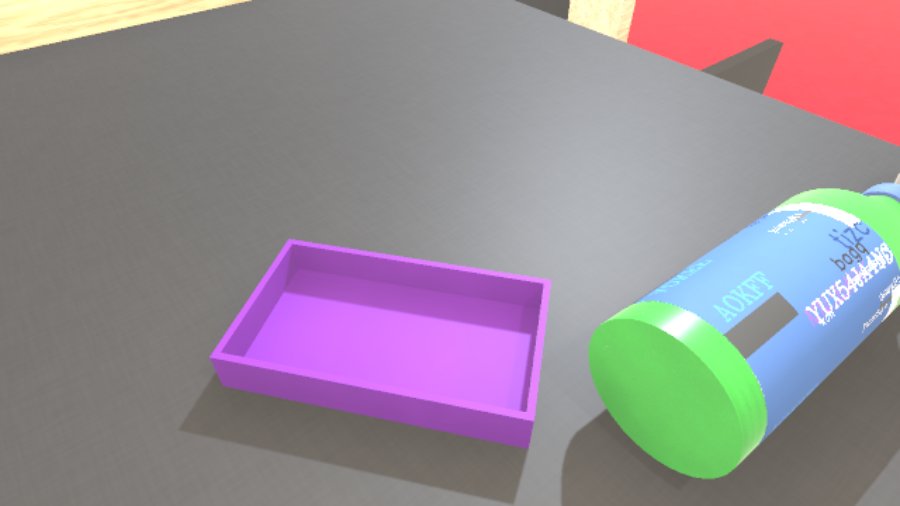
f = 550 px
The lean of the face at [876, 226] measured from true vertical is 72 deg.
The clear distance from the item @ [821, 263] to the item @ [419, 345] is 0.02 m.
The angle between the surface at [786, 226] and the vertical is 68 deg.
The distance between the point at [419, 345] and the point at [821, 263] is 0.18 m.
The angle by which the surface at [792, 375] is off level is 56 deg.
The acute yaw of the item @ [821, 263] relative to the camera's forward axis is 53 deg.
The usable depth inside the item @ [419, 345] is 0.02 m.
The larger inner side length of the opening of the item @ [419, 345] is 0.14 m.
